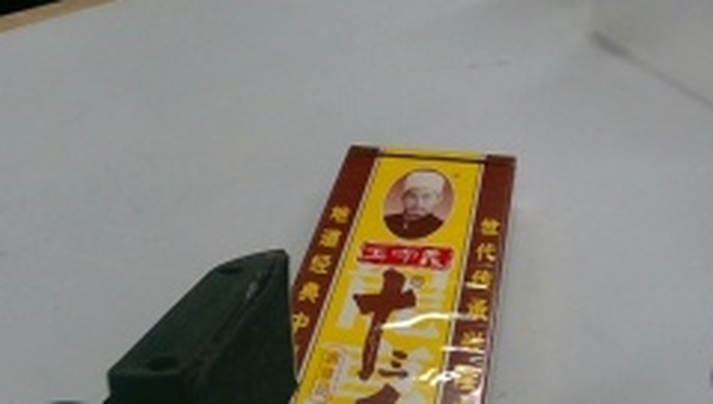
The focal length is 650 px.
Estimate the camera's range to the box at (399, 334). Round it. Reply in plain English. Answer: Around 17 cm.
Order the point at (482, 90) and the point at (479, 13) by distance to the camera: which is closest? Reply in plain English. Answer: The point at (482, 90) is closer to the camera.
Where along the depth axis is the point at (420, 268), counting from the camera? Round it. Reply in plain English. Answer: It's about 19 cm away.
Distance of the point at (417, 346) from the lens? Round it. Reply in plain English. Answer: 17 cm, roughly.
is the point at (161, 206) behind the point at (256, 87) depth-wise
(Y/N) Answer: N
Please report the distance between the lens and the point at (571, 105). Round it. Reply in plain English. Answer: It's about 28 cm away.
